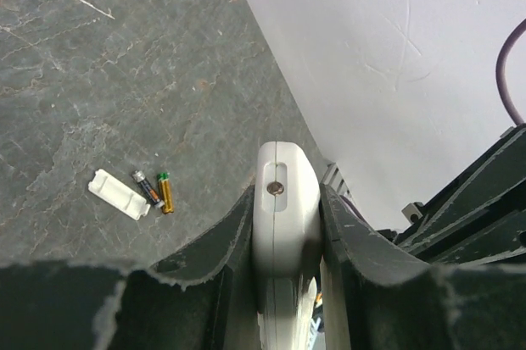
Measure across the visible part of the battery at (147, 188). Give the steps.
Real span ≈ 4.3 cm
Opposite edges: (135, 172), (161, 208)
Span in pixels = √((161 - 135)² + (208 - 172)²) = 44 px
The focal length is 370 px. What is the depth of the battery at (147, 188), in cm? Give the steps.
Depth = focal length × real span / span in pixels = 370 × 4.3 / 44 = 36.2 cm
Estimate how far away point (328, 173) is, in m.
0.775
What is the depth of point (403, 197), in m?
0.805
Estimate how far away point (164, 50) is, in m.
0.454
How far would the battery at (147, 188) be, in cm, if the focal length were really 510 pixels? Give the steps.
Depth = focal length × real span / span in pixels = 510 × 4.3 / 44 = 49.8 cm
